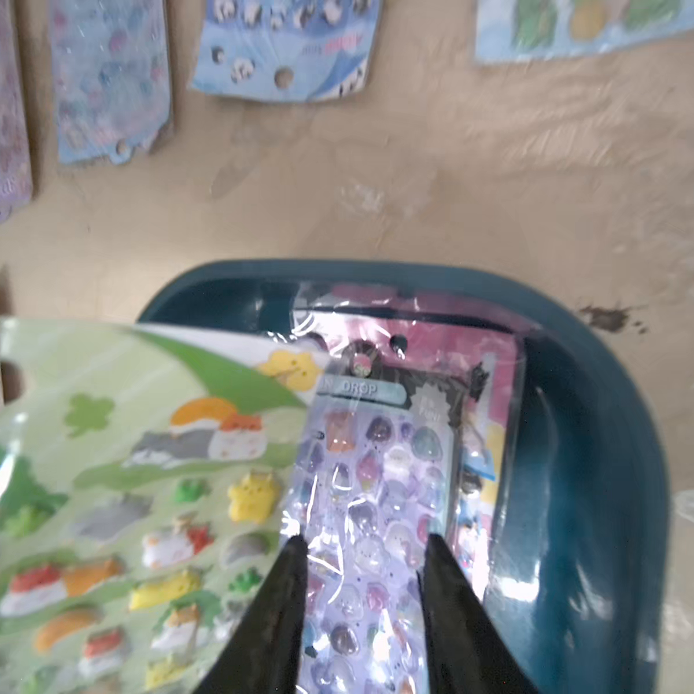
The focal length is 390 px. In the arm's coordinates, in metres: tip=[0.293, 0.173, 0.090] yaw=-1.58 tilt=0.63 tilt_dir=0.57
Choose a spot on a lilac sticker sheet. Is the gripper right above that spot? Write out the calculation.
Lilac sticker sheet: pixel (375, 480)
Spot straight below the gripper: (430, 487)
Gap right in the image ≈ -0.024 m
Gap up in the image ≈ 0.000 m
Image right, in the arm's axes = (cos(yaw), sin(yaw)) = (cos(-1.58), sin(-1.58)) = (-0.009, -1.000)
Image up, in the arm's axes = (-sin(yaw), cos(yaw)) = (1.000, -0.009)
Move = gap right × image right + gap up × image up = -0.024 × (-0.009, -1.000) + 0.000 × (1.000, -0.009) = (0.000, 0.024) m
Target = tip + move = (0.293, 0.173) + (0.000, 0.024) = (0.293, 0.197) m
Distance to move = √(0.000² + 0.024²) = 0.024 m
Lined up (within 0.02 m)? 0.024 ≥ 0.02, so no
